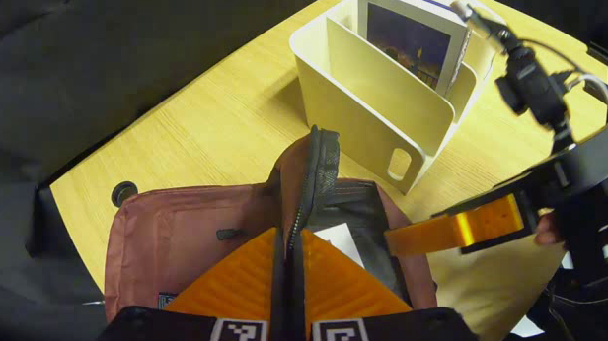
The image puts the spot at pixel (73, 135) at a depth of 451 mm.
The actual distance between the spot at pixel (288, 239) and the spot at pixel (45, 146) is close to 520 mm.
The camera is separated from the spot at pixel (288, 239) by 140 mm.
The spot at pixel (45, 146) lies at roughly 415 mm from the camera.
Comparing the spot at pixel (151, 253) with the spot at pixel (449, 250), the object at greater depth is the spot at pixel (449, 250).
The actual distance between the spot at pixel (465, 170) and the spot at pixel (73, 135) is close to 676 mm.
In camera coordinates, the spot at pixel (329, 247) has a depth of 132 mm.
